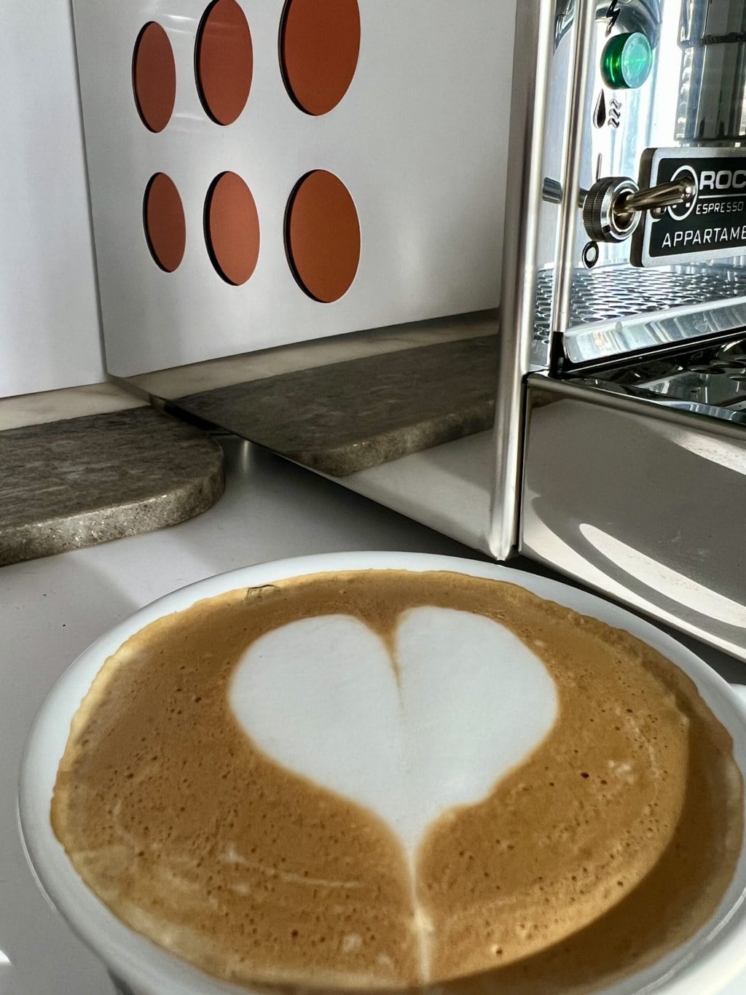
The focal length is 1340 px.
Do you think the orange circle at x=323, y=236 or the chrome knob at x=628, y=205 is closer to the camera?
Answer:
chrome knob
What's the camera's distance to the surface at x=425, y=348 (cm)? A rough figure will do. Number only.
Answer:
43
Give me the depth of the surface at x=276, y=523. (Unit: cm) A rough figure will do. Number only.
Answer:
50
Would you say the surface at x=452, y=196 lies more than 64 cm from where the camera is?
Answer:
No.
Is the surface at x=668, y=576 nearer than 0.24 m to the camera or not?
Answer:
No.
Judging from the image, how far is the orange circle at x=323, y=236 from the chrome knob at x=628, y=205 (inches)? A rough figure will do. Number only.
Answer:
5
